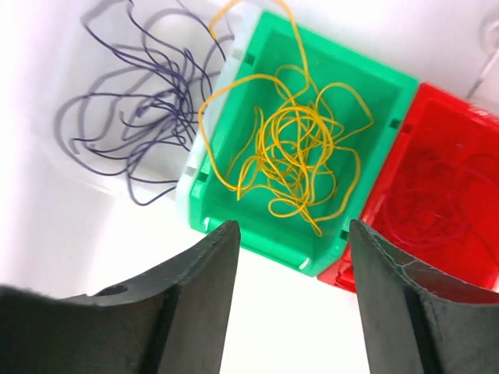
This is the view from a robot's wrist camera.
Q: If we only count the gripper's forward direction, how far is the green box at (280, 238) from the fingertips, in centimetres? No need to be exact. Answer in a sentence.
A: The forward distance from the fingertips along the tool axis to the green box at (280, 238) is 7cm.
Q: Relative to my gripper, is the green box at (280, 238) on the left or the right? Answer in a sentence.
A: With the gripper as reference, the green box at (280, 238) sits to the left.
